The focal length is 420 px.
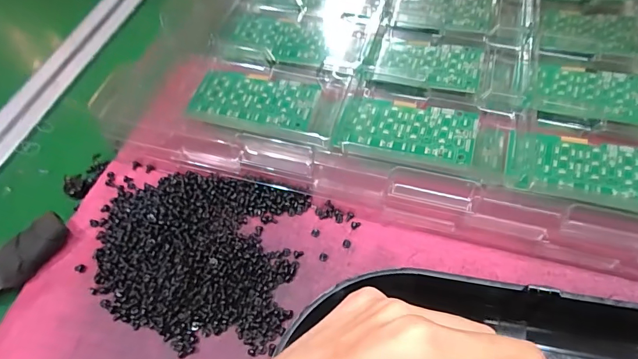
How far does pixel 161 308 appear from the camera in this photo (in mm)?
255

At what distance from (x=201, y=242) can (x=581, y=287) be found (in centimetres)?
23.7

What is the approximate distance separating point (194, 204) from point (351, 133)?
119mm

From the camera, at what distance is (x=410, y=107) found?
0.303 m

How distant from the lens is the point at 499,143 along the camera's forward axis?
0.286 meters

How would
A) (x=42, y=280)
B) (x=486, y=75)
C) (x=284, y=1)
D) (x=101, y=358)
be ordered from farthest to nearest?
(x=284, y=1) > (x=486, y=75) > (x=42, y=280) > (x=101, y=358)

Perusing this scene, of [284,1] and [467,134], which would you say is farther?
[284,1]

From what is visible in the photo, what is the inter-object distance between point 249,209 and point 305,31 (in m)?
0.162

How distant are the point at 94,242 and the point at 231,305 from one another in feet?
0.355

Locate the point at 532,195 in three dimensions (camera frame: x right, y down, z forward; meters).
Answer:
(0.137, 0.010, 0.263)

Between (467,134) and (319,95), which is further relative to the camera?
(319,95)

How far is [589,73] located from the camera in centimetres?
31.3

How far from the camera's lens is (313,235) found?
28.0 centimetres

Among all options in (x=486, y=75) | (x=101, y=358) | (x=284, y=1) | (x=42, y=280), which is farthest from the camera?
(x=284, y=1)

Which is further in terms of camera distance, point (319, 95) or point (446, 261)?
point (319, 95)

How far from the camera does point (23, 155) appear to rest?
340 millimetres

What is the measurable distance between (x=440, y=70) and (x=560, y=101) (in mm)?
89

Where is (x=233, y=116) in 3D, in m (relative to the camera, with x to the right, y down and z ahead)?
(-0.062, -0.045, 0.311)

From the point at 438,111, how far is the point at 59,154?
29.5 centimetres

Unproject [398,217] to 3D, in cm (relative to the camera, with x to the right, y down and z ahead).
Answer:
(5.3, 2.6, 27.9)

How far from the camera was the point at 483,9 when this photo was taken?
0.356 metres

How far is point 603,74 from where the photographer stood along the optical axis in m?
0.310

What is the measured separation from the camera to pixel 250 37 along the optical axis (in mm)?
359
